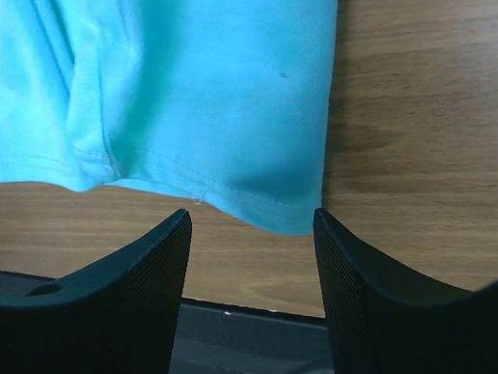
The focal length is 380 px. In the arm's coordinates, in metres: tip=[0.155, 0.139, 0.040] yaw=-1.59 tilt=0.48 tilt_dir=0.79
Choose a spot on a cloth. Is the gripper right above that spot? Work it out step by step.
Cloth: at (158, 64)
Going straight down, the gripper lands at: (262, 197)
Gap right in the image ~ -0.042 m
Gap up in the image ~ 0.053 m
Image right, in the arm's axes = (cos(yaw), sin(yaw)) = (cos(-1.59), sin(-1.59)) = (-0.019, -1.000)
Image up, in the arm's axes = (-sin(yaw), cos(yaw)) = (1.000, -0.019)
Move = gap right * image right + gap up * image up = -0.042 * (-0.019, -1.000) + 0.053 * (1.000, -0.019) = (0.054, 0.041) m
New position = tip + move = (0.155, 0.139) + (0.054, 0.041) = (0.209, 0.180) m
Distance to move = sqrt(0.054**2 + 0.041**2) = 0.068 m
Lined up (within 0.02 m)? 0.068 >= 0.02, so no
